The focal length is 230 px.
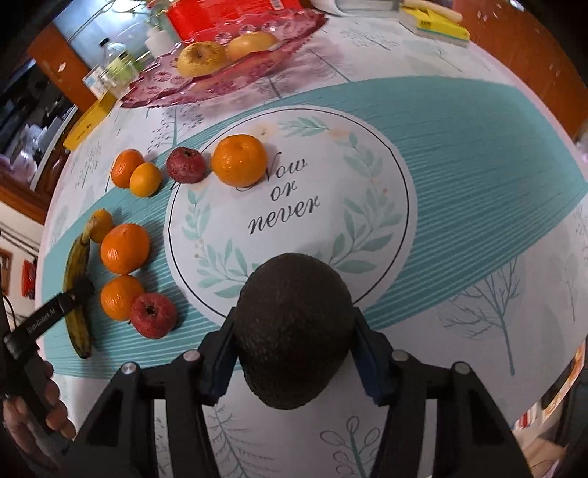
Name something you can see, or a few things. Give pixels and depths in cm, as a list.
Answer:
- printed circle (368, 177): 15.1 cm
- avocado (292, 331): 7.7 cm

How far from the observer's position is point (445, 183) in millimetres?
139

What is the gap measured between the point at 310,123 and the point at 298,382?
0.635 ft

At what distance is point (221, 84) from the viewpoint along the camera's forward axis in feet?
0.51

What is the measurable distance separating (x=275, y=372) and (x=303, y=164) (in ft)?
0.47

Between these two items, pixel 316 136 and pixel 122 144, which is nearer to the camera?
pixel 316 136

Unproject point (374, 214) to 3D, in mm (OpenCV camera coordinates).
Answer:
(53, -26, 142)

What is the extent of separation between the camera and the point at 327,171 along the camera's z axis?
158 millimetres

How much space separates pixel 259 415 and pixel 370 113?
10.14 inches

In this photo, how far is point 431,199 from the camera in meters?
0.14

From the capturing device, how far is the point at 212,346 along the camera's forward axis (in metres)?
0.08

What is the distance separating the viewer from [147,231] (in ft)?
0.57

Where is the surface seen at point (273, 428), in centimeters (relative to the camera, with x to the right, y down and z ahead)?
(-1.4, 11.4, 11.3)

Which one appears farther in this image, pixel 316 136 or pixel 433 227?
pixel 316 136

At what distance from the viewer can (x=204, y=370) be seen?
0.225 feet

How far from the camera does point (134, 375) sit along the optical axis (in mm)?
56

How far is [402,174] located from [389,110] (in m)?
0.08

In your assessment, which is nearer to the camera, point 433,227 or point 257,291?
point 257,291
